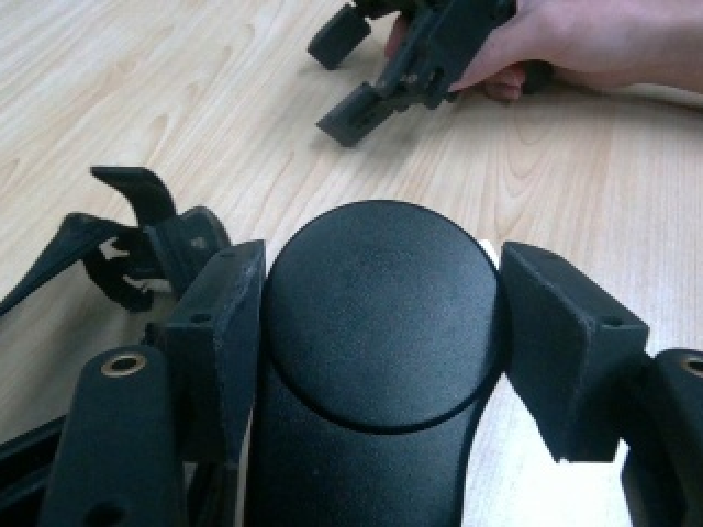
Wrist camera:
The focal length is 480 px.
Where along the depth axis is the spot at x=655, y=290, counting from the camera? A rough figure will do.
~9 inches.
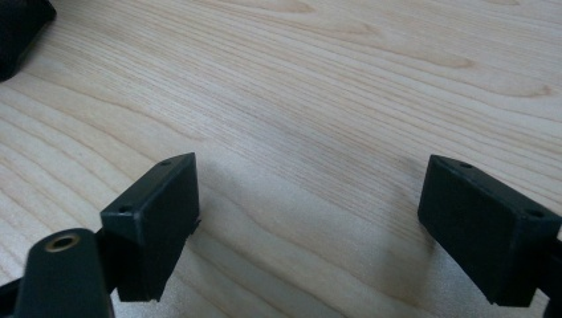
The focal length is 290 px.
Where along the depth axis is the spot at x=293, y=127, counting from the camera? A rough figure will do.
~5 inches.
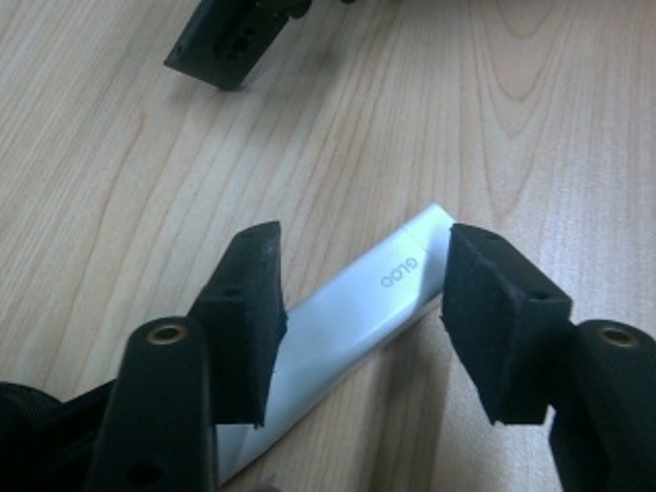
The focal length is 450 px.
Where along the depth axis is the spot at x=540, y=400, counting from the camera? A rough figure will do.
~3 inches.
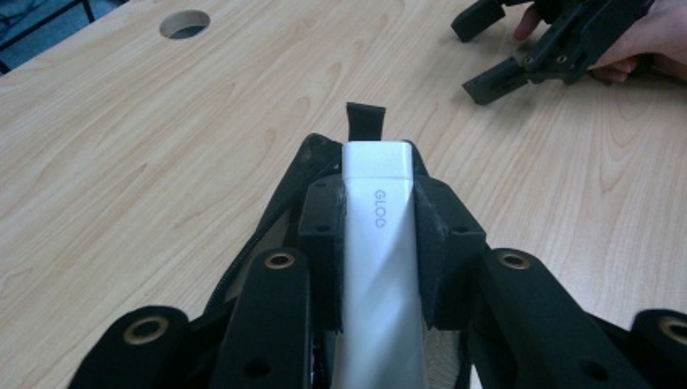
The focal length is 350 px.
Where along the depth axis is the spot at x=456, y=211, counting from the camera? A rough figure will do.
~3 inches.
